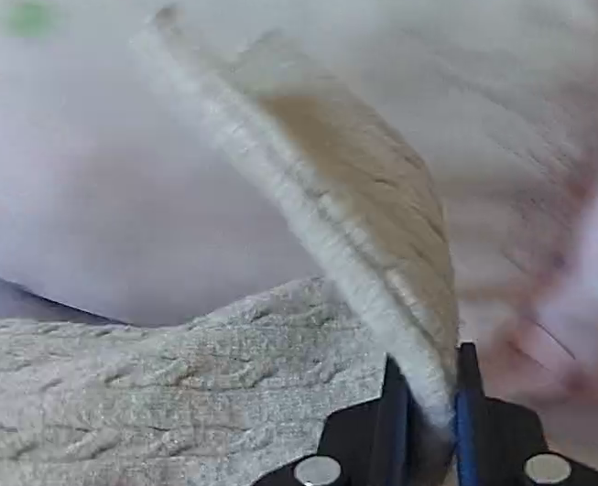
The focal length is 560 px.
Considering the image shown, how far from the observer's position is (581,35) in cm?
29.9

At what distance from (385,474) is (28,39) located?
0.795 ft

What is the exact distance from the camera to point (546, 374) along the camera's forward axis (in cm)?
39.9

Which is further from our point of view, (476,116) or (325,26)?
(476,116)

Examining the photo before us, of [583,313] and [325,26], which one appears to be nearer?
[325,26]

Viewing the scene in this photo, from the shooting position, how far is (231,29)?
0.25 meters

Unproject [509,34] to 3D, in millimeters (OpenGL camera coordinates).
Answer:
(114, 118, -285)

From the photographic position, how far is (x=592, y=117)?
1.069 feet

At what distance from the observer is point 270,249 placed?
0.29 meters

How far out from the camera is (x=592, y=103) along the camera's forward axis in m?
0.32

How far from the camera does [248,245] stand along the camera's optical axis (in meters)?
0.29

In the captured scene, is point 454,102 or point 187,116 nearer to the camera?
point 187,116

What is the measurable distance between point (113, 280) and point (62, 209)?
47 millimetres

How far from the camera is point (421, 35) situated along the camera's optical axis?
0.27m

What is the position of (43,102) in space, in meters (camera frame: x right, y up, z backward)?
(-0.122, 0.062, -0.238)

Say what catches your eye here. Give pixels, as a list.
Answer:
- sweater [23, 433]

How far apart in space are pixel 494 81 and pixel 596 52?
0.09m

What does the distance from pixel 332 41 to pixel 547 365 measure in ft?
0.97
